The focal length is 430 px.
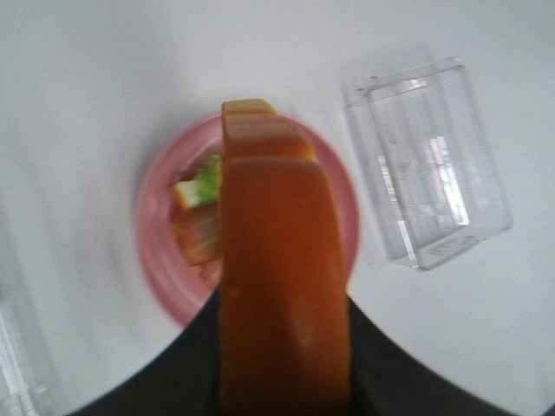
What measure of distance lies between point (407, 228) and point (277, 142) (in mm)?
404

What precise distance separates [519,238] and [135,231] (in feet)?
1.507

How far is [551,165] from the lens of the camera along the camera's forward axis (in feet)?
1.880

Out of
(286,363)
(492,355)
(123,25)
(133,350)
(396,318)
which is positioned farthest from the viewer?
(492,355)

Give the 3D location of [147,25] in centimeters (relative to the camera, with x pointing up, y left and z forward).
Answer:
(14.5, 11.4, 38.3)

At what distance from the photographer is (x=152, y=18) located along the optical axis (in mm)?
385

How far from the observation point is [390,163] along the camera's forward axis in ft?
1.533

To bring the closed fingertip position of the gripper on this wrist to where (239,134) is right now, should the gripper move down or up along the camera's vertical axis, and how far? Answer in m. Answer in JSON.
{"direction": "up", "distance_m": 0.044}

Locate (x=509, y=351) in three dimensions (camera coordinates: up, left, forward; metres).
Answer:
(-0.192, -0.275, 0.510)

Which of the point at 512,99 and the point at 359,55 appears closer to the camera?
the point at 359,55

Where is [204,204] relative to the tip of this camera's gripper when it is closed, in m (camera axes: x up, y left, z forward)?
(0.019, 0.060, 0.235)

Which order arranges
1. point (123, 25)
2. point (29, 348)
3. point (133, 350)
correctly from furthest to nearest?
point (123, 25) → point (133, 350) → point (29, 348)

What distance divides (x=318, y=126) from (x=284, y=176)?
373 millimetres

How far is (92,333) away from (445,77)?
45.8cm

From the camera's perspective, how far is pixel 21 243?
12.82 inches

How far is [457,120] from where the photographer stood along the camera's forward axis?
51.4 centimetres

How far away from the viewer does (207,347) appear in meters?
0.080

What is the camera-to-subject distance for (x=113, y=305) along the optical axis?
34.5 centimetres

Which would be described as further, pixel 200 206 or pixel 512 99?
pixel 512 99

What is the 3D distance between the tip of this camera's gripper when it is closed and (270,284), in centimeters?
5.9

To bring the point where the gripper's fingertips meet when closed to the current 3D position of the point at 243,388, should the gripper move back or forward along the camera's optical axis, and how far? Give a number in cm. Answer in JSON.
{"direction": "back", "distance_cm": 5.6}

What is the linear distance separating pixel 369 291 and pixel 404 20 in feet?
1.019

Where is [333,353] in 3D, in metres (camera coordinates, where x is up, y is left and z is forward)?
(-0.025, -0.009, 0.066)

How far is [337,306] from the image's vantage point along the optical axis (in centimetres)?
6.8

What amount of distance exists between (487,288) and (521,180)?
147 millimetres

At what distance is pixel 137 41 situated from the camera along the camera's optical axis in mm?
378

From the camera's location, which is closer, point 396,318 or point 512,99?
point 396,318
